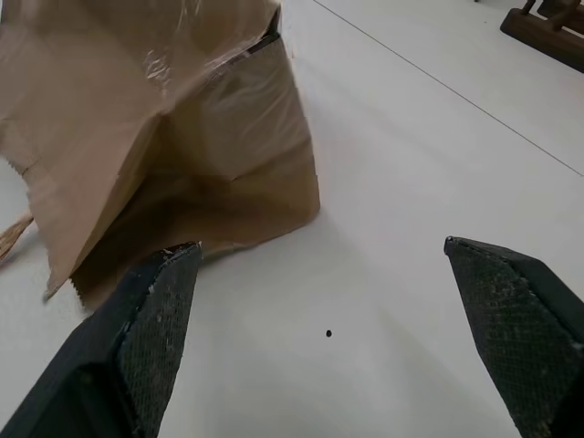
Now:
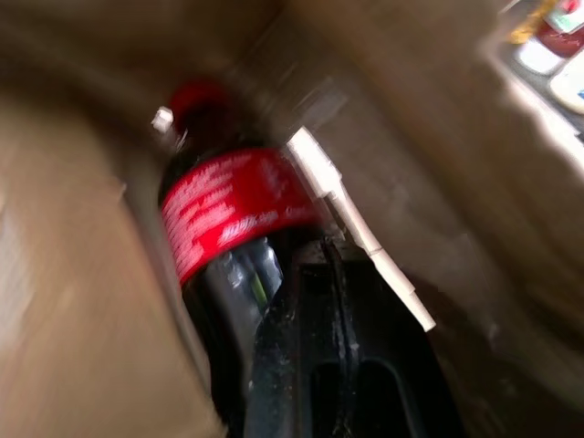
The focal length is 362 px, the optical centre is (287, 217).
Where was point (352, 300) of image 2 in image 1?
on the gripper
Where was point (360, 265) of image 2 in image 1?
on the gripper
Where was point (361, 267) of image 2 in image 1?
on the gripper
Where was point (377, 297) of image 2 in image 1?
on the gripper
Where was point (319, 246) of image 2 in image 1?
on the gripper
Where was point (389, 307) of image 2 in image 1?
on the gripper
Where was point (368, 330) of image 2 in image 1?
on the gripper
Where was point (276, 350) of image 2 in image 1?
on the gripper
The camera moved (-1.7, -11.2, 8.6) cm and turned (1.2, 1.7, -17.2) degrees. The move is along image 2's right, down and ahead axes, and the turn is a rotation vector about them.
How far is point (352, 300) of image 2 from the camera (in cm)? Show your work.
Match in image 1: it moves with the camera, so can't triangulate
Depth: about 6.5 cm
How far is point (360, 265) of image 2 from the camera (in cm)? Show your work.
Match in image 1: it moves with the camera, so can't triangulate
Depth: about 7.4 cm
